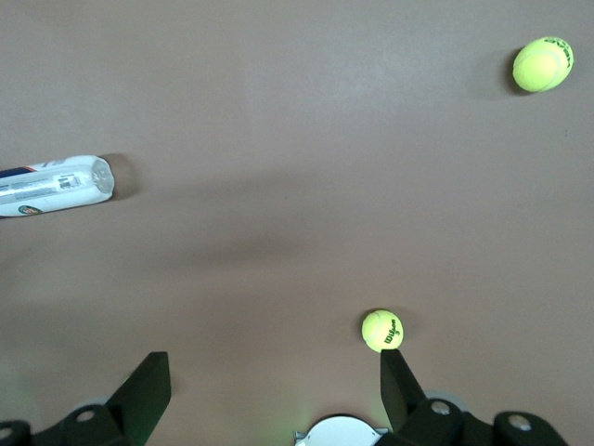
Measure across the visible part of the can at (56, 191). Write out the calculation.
Actual size ≈ 7.0 cm
Endpoints: (51, 162), (60, 209)
Apparent size = √((60 - 51)² + (209 - 162)²) = 48 px
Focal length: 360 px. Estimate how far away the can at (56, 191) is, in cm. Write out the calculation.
Depth = focal length · actual size / apparent size = 360 · 7.0 / 48 = 52.5 cm
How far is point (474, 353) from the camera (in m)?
0.64
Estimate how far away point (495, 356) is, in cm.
64.0
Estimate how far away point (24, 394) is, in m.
0.72
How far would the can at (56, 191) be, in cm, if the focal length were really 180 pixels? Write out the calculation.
Depth = focal length · actual size / apparent size = 180 · 7.0 / 48 = 26.2 cm
